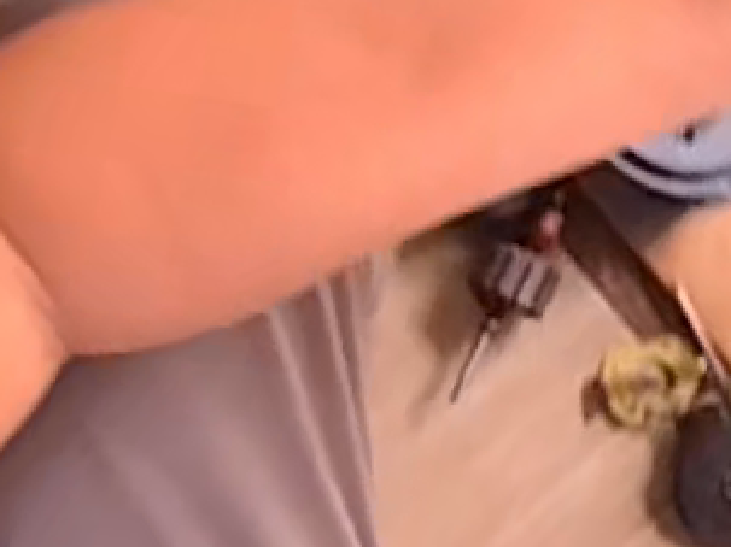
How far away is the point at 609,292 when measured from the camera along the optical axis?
0.883 meters

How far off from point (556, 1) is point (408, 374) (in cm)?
54.2

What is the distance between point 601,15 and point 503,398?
54.3 cm

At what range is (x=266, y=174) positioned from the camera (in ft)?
1.197

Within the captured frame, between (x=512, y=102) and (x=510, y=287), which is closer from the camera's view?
(x=512, y=102)

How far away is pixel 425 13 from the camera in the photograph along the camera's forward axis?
35.4 cm

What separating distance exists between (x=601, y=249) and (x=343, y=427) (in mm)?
425

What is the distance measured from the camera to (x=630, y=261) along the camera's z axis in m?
0.883

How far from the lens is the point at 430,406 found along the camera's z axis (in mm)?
888

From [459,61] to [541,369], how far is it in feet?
1.784

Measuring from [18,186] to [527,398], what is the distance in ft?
1.854

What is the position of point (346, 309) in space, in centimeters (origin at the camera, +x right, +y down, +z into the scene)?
(-0.6, 1.2, 47.8)

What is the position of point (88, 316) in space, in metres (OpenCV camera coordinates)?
(-0.070, 0.011, 0.379)

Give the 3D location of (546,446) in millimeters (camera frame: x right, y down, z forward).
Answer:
(108, 103, 880)

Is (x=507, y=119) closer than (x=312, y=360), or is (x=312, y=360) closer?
(x=507, y=119)

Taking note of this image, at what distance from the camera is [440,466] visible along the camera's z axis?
2.898 feet

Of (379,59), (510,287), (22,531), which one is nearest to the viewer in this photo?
(379,59)

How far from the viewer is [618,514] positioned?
87.0 cm

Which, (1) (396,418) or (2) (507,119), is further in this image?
(1) (396,418)

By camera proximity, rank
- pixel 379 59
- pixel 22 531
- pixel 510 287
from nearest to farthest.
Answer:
pixel 379 59
pixel 22 531
pixel 510 287

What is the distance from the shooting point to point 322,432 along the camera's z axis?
0.480 metres

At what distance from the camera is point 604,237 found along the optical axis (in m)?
0.883

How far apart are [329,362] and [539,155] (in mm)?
128
